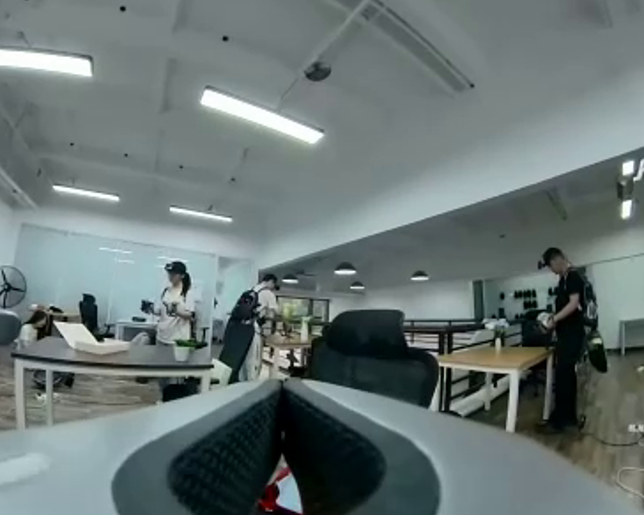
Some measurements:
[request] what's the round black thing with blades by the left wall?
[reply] a large fan
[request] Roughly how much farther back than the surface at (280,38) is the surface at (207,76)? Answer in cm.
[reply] 40 cm
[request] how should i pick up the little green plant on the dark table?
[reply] grip the pot gently, not the leaves
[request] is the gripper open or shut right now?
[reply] it looks closed, with the two dark textured fingers meeting at the top.
